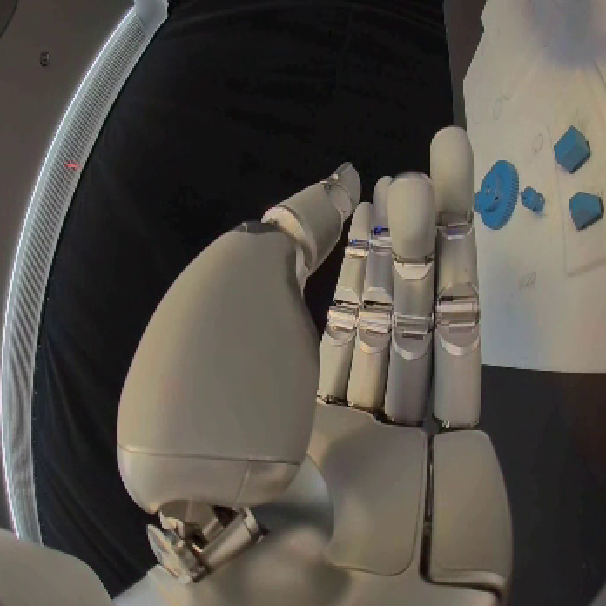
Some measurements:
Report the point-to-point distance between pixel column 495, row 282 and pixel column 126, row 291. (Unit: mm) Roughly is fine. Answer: 1013
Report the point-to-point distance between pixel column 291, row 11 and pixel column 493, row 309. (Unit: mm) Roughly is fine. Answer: 1154
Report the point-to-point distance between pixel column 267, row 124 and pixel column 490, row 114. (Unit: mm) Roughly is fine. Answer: 641
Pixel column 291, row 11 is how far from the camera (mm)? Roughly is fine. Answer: 701
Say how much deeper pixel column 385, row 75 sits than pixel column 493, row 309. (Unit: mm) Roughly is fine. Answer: 394
